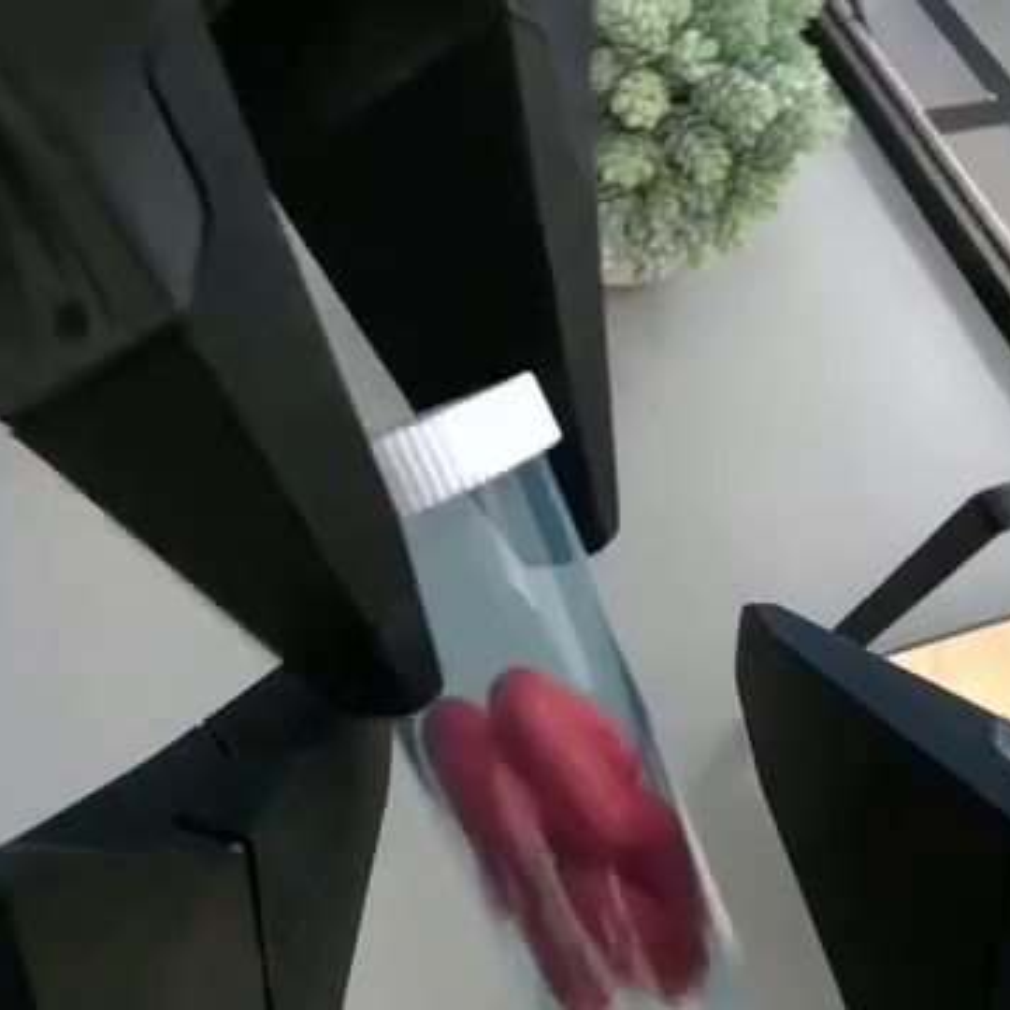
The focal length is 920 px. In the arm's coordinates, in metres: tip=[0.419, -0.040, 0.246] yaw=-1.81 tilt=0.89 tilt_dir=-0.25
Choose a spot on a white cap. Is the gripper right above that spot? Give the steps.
White cap: at (486, 433)
Where the gripper would land: (586, 655)
Offset right in the picture ≈ -0.012 m
Offset up in the picture ≈ 0.003 m
Picture right, in the arm's axes = (cos(yaw), sin(yaw)) = (cos(-1.81), sin(-1.81)) = (-0.237, -0.972)
Picture up, in the arm's axes = (-sin(yaw), cos(yaw)) = (0.972, -0.237)
Move = offset right × picture right + offset up × picture up = -0.012 × (-0.237, -0.972) + 0.003 × (0.972, -0.237) = (0.006, 0.011) m
Goal = tip + move = (0.419, -0.040) + (0.006, 0.011) = (0.425, -0.029) m
Distance to move = √(0.006² + 0.011²) = 0.013 m
Lined up (within 0.02 m)? 0.013 < 0.02, so yes
